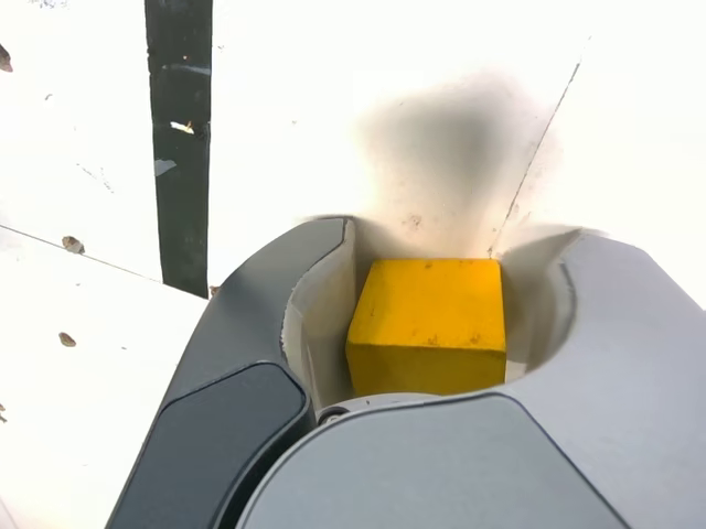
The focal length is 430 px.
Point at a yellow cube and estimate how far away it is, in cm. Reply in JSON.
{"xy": [429, 326], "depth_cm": 11.3}
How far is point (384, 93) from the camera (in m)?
0.114
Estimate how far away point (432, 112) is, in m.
0.113
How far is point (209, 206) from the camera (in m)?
0.148
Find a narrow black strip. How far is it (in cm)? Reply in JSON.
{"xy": [180, 142], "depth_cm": 13.6}
